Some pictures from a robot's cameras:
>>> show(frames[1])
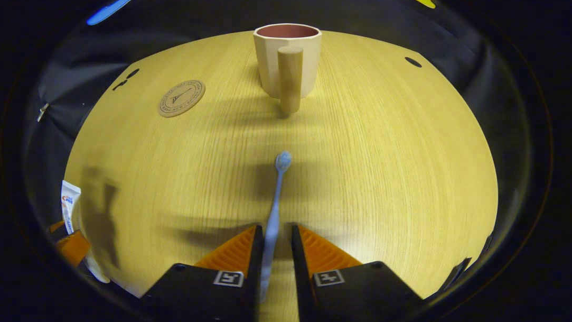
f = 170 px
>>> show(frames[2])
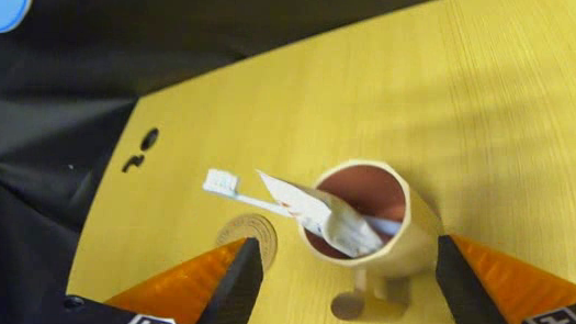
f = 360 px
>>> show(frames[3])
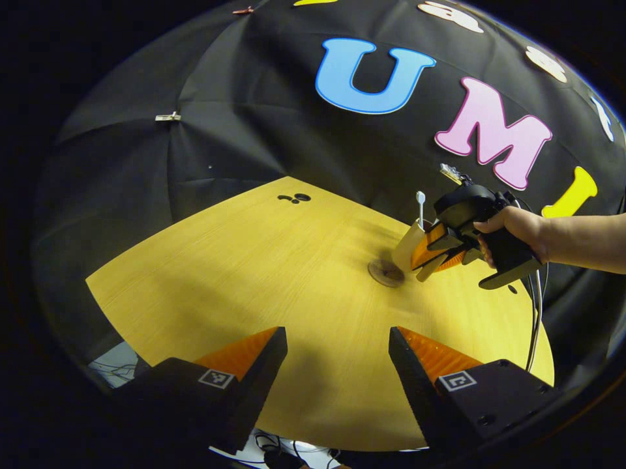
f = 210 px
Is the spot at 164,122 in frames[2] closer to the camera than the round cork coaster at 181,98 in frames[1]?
No.
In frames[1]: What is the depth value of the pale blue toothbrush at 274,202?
16.1 cm.
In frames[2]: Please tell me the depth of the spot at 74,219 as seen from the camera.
92.5 cm.
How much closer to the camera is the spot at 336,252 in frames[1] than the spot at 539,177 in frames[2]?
13.9 cm.
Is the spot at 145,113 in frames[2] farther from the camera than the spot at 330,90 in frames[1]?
Yes.
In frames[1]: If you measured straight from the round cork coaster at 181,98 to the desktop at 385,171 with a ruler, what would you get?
31.9 cm.
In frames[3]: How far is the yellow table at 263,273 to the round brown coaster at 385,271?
26.1 cm.
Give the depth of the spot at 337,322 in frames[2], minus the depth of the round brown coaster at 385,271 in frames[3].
-14.5 cm.
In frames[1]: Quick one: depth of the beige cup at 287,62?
12.0 cm.
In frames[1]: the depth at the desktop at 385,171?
17.4 cm.
